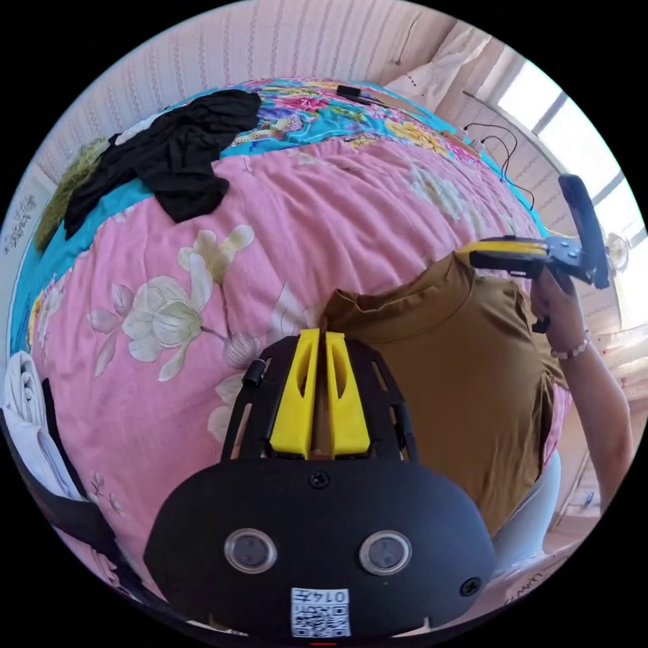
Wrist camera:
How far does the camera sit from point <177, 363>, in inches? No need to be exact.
5 inches.
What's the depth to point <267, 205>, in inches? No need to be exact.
6 inches.
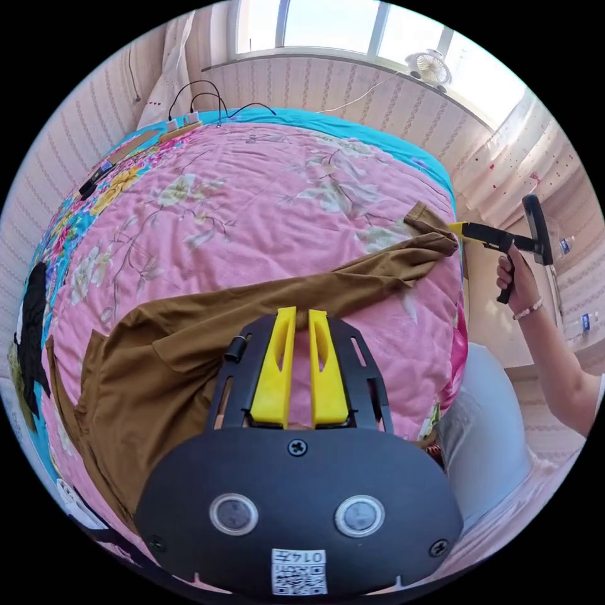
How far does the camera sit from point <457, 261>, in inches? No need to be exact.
10 inches.
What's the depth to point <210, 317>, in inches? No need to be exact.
7 inches.
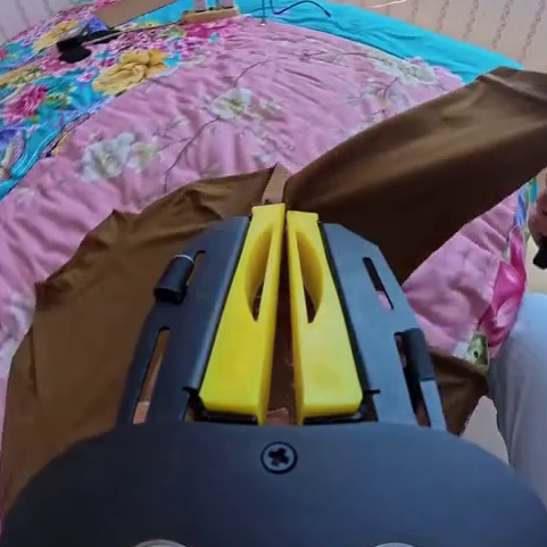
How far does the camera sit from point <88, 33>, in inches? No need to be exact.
30 inches.
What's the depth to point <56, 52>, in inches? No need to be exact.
28 inches.
